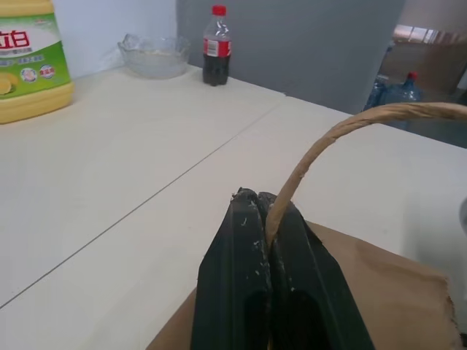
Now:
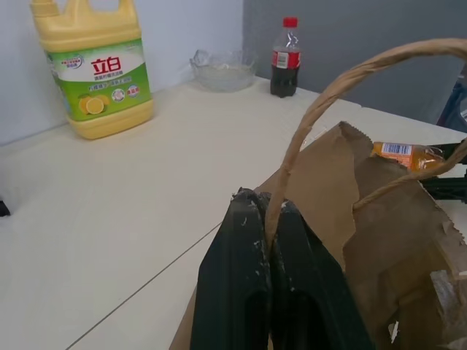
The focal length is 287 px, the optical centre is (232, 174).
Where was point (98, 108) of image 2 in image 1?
[4, 88]
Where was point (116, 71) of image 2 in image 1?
[23, 48]
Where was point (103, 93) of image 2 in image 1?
[9, 71]
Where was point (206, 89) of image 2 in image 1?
[137, 75]
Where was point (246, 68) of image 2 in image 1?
[177, 55]
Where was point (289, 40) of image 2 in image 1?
[218, 28]
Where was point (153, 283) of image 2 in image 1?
[57, 272]
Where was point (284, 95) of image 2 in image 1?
[216, 83]
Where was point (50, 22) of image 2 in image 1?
out of view
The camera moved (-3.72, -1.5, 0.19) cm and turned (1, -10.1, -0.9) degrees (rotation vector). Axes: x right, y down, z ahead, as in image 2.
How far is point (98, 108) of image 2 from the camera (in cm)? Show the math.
Same point in image 1: (4, 88)
Lens distortion: too large to triangulate
Depth by eye: about 48.7 cm
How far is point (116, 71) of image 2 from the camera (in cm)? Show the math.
Same point in image 1: (23, 48)
Lens distortion: too large to triangulate
Depth by eye: about 47.7 cm
